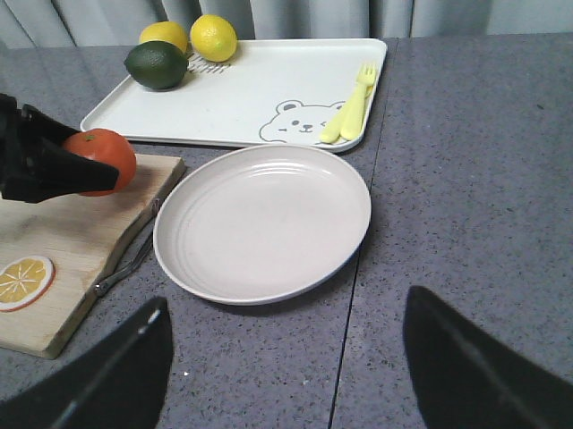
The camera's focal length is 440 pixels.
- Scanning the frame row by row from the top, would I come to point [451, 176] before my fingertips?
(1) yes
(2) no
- 1
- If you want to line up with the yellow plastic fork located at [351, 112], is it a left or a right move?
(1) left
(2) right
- 2
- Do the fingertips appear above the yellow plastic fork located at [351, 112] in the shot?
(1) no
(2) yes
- 1
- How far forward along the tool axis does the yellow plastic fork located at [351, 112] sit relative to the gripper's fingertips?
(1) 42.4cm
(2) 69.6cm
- 1
